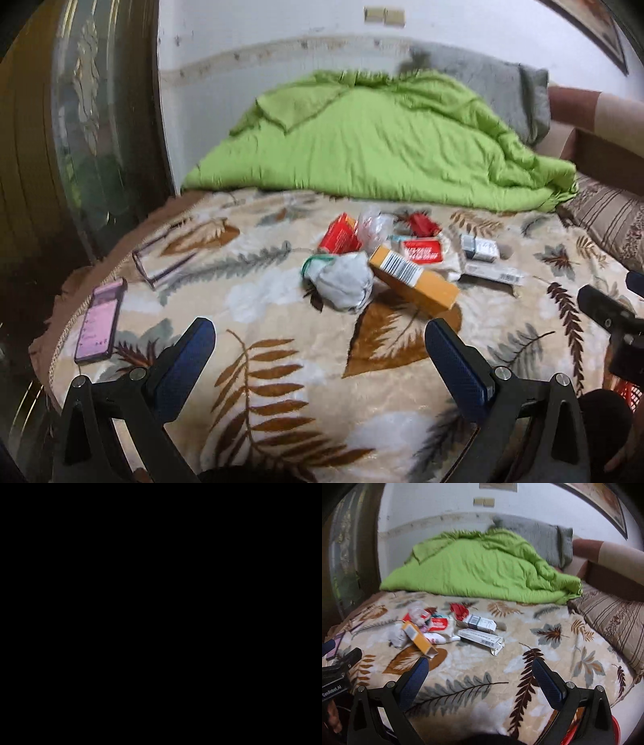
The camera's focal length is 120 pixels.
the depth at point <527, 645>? 32.1 cm
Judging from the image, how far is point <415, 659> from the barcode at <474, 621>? 19.3 cm
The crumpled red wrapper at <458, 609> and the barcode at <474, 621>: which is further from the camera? The crumpled red wrapper
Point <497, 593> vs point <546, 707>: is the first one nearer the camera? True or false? False
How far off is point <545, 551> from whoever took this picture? 72.3 cm
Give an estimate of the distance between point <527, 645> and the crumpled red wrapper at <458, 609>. 25.0 cm
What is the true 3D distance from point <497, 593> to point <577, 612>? 44.5 cm
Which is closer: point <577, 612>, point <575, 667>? Point <575, 667>
